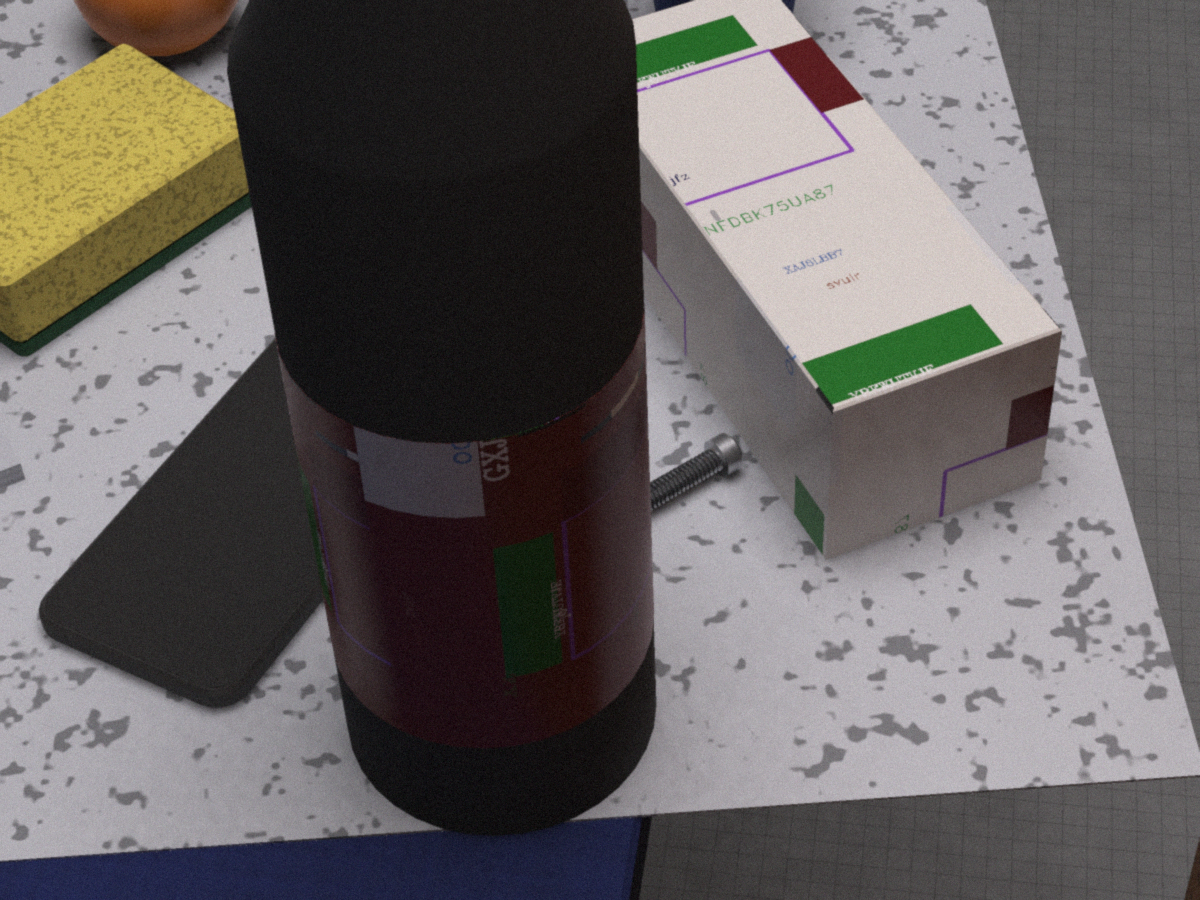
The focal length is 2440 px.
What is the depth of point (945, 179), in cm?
84.3
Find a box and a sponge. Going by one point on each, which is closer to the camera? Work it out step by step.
Box: pixel (829, 282), depth ≈ 71.4 cm
Sponge: pixel (107, 189), depth ≈ 80.2 cm
Depths: 71.4 < 80.2
Closer to the camera: box
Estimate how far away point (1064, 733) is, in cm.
67.9
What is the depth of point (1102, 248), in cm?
198.5
